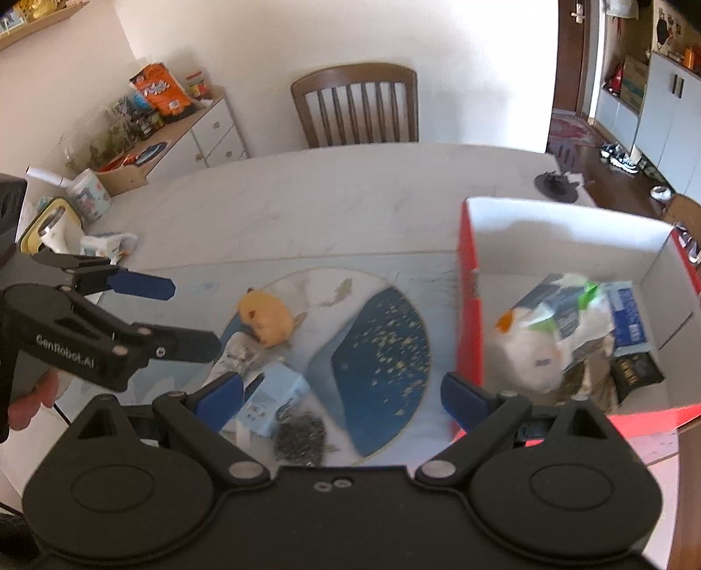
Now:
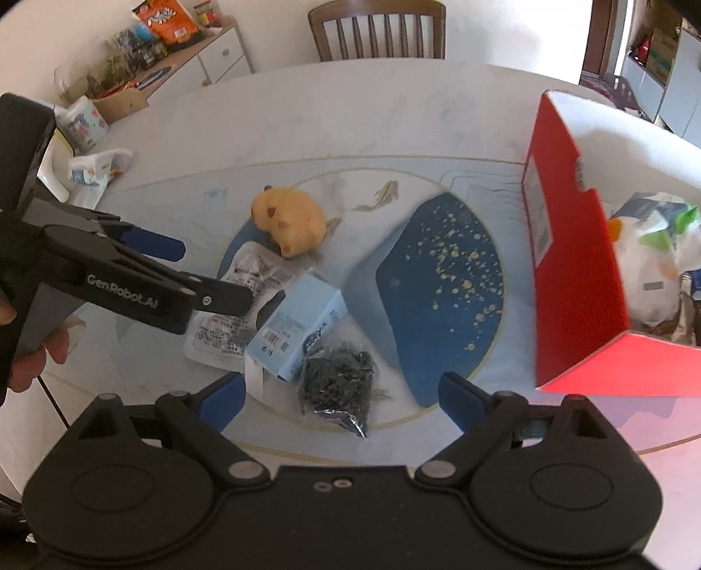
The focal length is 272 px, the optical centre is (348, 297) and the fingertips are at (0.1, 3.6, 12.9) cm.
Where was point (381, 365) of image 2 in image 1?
[332, 427]
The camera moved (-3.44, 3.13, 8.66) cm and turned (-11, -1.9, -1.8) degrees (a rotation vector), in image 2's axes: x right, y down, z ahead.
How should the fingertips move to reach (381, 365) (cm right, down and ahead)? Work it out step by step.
In image 1: (332, 427)
Lens distortion: too large to triangulate
Depth by eye ≈ 19.5 cm
Right of the camera = (x − centre x) × depth / focal length = (381 − 348) × 19.5 / 272 = 2.4 cm
Down from the camera = (y − centre y) × depth / focal length = (365 − 297) × 19.5 / 272 = 4.9 cm
Offset = (right, down, depth) − fingertips = (2.4, 4.9, 19.5) − (0.1, 3.6, 12.9) = (2.3, 1.3, 6.6) cm
Is that point where the fingertips would close? no
